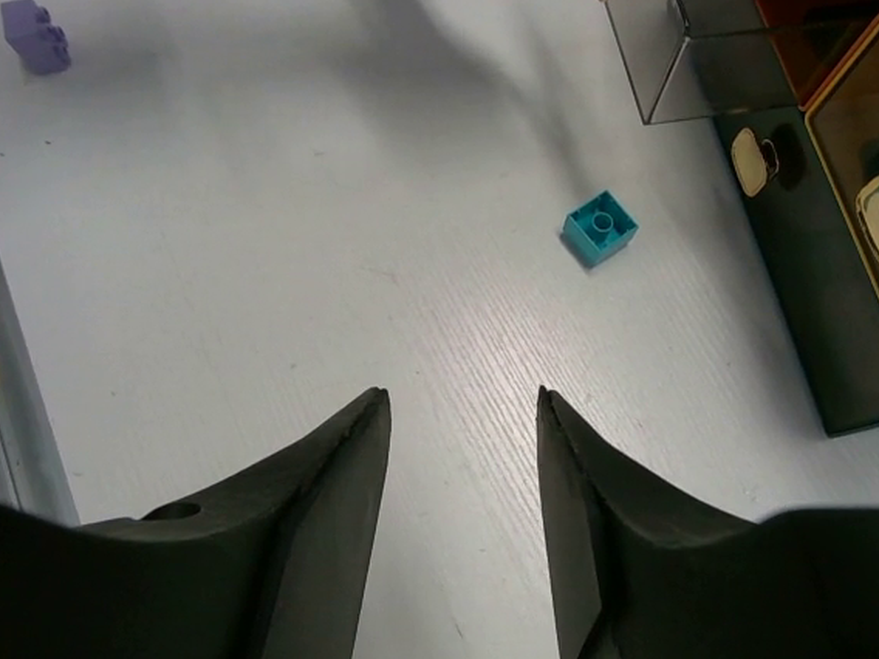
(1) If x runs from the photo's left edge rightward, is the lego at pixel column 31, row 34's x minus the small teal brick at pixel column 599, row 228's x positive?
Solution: no
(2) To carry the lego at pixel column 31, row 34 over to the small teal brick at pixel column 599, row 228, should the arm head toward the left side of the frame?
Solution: no
